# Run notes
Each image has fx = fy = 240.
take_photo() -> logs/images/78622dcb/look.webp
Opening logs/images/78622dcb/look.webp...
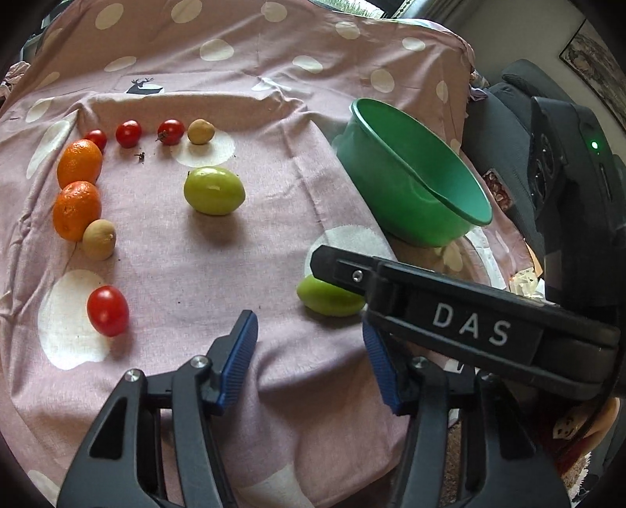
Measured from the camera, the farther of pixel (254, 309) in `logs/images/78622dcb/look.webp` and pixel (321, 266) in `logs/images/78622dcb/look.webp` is pixel (254, 309) in `logs/images/78622dcb/look.webp`.
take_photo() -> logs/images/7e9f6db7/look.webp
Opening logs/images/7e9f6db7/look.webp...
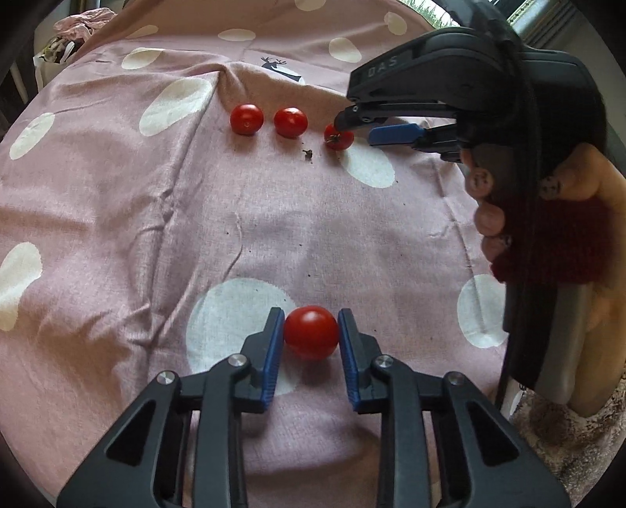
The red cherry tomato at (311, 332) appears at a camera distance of 11 cm.
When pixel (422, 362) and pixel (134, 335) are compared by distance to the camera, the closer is pixel (134, 335).
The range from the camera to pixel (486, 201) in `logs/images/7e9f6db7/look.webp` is 8 cm.
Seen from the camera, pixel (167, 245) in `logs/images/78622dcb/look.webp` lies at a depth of 14 cm.
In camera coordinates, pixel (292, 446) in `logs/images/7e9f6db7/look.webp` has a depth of 7 cm.
